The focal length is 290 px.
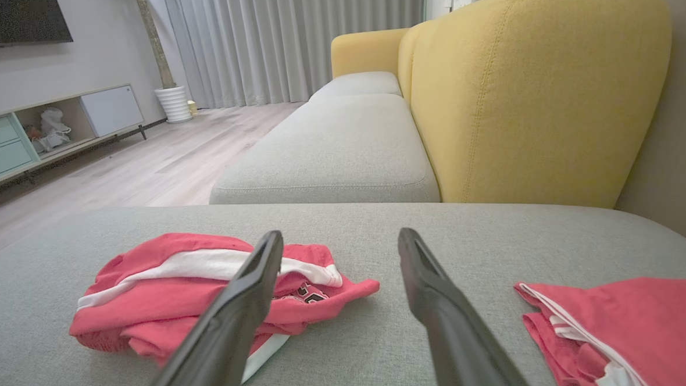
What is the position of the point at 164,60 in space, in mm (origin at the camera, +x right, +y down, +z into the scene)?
(-1970, -1462, 3185)

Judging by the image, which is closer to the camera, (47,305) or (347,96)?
(47,305)

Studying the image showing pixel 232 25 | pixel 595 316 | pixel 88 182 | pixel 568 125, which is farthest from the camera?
pixel 232 25

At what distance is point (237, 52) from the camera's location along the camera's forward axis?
369.7cm

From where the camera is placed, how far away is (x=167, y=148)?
2367 mm

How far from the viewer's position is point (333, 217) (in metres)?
0.436

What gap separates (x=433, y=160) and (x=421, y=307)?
0.711 meters

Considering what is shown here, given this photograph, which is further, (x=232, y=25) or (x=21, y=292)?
(x=232, y=25)

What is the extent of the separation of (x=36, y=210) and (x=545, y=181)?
90.61 inches

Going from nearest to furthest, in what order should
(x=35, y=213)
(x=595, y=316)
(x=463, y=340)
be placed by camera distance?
1. (x=463, y=340)
2. (x=595, y=316)
3. (x=35, y=213)

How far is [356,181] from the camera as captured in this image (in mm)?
640

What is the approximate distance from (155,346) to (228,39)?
419.4 cm

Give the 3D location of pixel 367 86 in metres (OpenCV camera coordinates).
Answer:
(0.149, -0.658, 1.840)

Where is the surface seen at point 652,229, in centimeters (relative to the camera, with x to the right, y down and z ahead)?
(42.3, 4.9, 37.8)

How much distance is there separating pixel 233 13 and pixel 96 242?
389.9cm

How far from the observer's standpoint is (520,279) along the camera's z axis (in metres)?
0.288

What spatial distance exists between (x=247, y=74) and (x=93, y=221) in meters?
3.753

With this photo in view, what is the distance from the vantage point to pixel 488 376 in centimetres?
5.5

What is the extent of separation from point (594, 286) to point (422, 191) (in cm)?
38.0

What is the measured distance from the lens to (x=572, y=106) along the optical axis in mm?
460

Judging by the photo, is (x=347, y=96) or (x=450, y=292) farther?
(x=347, y=96)

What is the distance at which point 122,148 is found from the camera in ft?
8.190

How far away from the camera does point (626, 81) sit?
437mm
